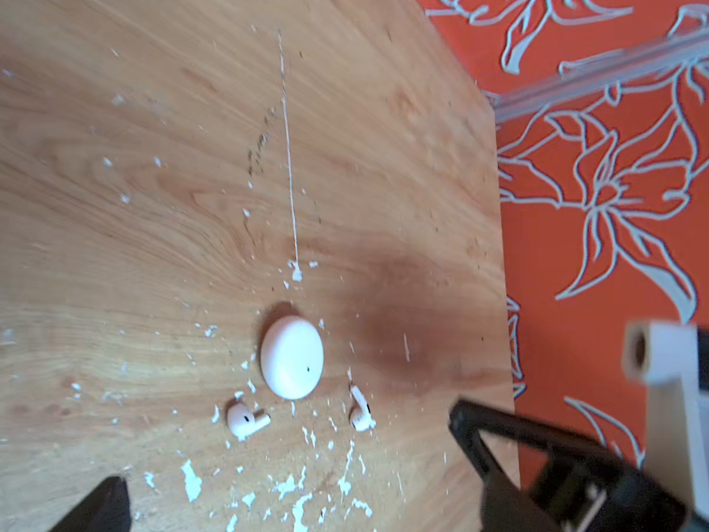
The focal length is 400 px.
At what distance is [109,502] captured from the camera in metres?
0.08

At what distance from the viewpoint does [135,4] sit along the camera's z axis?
201 millimetres

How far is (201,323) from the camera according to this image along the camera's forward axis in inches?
8.52

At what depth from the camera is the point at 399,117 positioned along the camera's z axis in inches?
17.90

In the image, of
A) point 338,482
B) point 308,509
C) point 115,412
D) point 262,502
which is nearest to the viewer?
point 115,412

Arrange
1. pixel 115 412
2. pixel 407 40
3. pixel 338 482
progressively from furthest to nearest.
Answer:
pixel 407 40, pixel 338 482, pixel 115 412

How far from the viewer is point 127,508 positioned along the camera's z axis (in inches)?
3.38

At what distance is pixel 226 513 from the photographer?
0.715 feet

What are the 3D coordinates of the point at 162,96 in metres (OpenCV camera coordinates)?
(-0.107, -0.089, 0.209)

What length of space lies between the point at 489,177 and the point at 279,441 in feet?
1.95

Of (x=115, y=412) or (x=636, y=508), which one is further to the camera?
(x=636, y=508)

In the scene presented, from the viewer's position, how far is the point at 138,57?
7.86 inches

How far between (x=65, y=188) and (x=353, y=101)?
27.2cm

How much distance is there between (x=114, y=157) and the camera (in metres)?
0.18

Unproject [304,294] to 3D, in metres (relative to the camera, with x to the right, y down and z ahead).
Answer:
(-0.039, 0.019, 0.293)

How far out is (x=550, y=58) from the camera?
73.3 centimetres

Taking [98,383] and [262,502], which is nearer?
[98,383]

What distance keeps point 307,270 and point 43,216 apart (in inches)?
6.90

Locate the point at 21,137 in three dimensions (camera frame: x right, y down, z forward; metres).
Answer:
(-0.142, -0.051, 0.151)

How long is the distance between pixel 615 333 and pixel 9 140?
81.4cm

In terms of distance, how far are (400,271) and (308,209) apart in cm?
14.8

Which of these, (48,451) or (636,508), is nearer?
(48,451)

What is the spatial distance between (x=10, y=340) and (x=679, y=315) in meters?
0.82
